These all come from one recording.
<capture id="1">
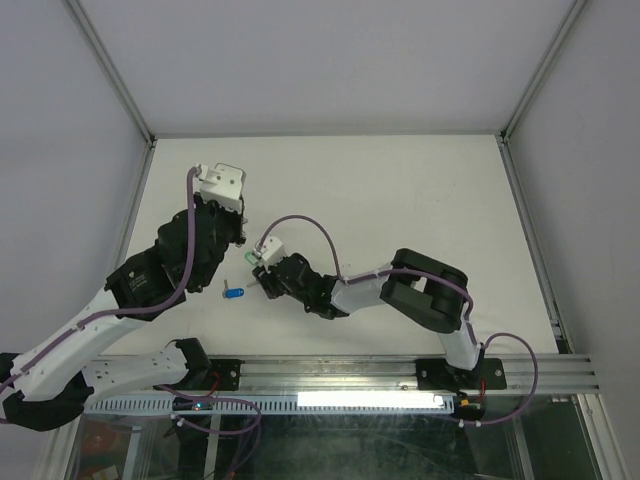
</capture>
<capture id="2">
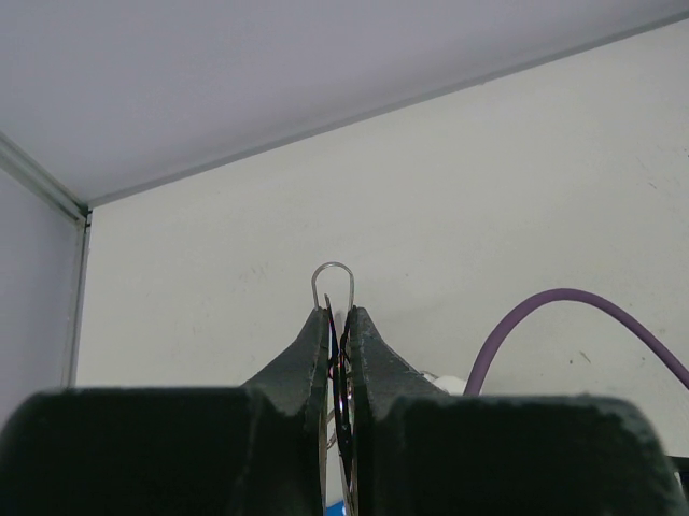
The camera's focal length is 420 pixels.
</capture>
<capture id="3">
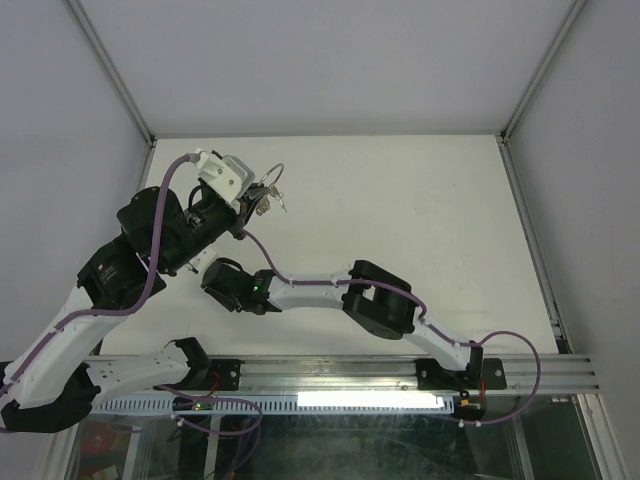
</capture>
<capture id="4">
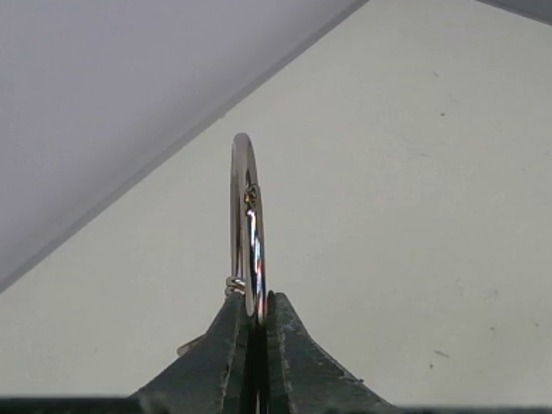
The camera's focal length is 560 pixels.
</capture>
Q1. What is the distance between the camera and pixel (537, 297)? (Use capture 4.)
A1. 56.5 centimetres, roughly.

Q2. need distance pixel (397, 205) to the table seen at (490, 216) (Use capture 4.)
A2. Somewhere around 10.6 centimetres.

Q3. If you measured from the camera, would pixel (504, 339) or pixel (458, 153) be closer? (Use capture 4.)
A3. The closer one is pixel (504, 339).

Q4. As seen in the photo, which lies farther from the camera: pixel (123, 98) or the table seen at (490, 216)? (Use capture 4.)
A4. Pixel (123, 98).

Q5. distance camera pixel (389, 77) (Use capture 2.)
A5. It's about 69.0 centimetres away.

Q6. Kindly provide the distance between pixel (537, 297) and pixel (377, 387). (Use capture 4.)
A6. Best guess: 18.9 centimetres.

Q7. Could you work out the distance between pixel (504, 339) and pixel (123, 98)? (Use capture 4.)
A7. Approximately 54.6 centimetres.

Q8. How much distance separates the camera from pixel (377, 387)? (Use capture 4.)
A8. 54.5 centimetres, roughly.

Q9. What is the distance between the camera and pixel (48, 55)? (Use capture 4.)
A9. I'd say 64.3 centimetres.

